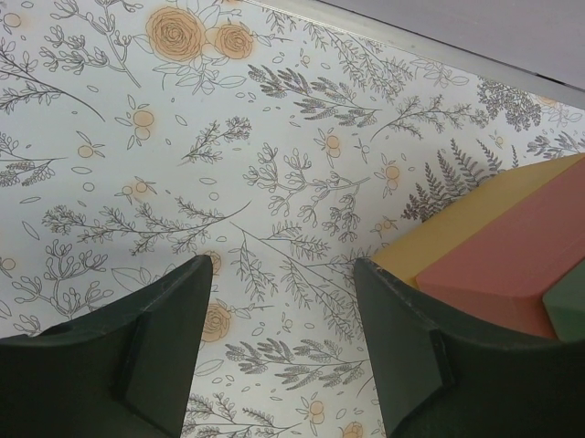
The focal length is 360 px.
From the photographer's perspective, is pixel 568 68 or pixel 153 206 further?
pixel 568 68

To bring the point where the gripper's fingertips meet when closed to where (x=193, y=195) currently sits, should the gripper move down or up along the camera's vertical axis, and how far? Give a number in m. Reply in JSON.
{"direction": "up", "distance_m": 0.036}

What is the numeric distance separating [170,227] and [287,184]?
89 mm

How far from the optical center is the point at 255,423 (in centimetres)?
25.1

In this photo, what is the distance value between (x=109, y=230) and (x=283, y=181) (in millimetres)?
124

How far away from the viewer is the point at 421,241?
0.245 metres

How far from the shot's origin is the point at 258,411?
25.2cm

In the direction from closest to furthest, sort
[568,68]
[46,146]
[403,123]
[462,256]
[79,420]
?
[79,420] < [462,256] < [46,146] < [403,123] < [568,68]

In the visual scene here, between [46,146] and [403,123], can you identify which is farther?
[403,123]

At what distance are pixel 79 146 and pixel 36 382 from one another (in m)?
0.212

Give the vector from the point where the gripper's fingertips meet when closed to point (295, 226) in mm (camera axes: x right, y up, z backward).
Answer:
(9, 15, -119)

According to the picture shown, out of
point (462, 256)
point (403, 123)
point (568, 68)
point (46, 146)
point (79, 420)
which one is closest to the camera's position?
point (79, 420)

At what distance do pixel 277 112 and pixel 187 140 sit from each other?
0.070m

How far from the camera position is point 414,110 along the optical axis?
307 millimetres

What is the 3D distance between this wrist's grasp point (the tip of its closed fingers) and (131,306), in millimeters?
69

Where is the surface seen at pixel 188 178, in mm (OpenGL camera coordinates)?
(-66, 30, -246)

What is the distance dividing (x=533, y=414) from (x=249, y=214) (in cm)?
22.0

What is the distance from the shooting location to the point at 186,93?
24.9cm

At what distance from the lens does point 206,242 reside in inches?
9.75

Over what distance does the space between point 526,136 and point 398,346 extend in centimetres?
34.3

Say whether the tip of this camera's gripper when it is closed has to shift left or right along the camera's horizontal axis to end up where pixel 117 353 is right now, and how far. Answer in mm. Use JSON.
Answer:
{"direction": "left", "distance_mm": 32}

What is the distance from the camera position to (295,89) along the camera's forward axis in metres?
0.274

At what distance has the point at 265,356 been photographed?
25.5 cm

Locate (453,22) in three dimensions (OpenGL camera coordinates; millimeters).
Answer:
(150, 178, -315)

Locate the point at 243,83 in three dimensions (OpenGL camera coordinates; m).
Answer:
(-0.031, 0.102, -0.262)

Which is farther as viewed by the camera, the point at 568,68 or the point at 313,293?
the point at 568,68

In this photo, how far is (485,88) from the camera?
33.3 centimetres
